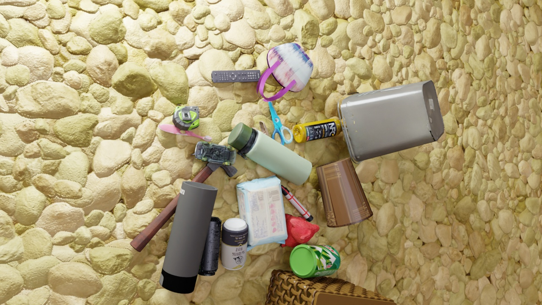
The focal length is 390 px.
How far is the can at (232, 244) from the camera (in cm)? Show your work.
Opposite edges: (235, 217), (232, 270)
Real span parallel to the image plane ≈ 12.9 cm
Apparent span = √((235 - 232)² + (270 - 217)²) = 53 px
Distance = focal length · real span / apparent span = 390 · 12.9 / 53 = 94.9 cm
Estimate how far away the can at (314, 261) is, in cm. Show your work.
Opposite edges: (289, 261), (340, 261)
Real span parallel to the image plane ≈ 13.7 cm
Apparent span = 340 - 289 = 51 px
Distance = focal length · real span / apparent span = 390 · 13.7 / 51 = 104.8 cm
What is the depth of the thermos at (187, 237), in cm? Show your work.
Opposite edges: (200, 183), (175, 292)
Real span parallel to the image plane ≈ 25.7 cm
Apparent span = √((200 - 175)² + (292 - 183)²) = 112 px
Distance = focal length · real span / apparent span = 390 · 25.7 / 112 = 89.5 cm
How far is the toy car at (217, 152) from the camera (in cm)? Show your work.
Opposite edges: (194, 149), (235, 157)
Real span parallel to the image plane ≈ 10.1 cm
Apparent span = √((235 - 194)² + (157 - 149)²) = 42 px
Distance = focal length · real span / apparent span = 390 · 10.1 / 42 = 93.8 cm
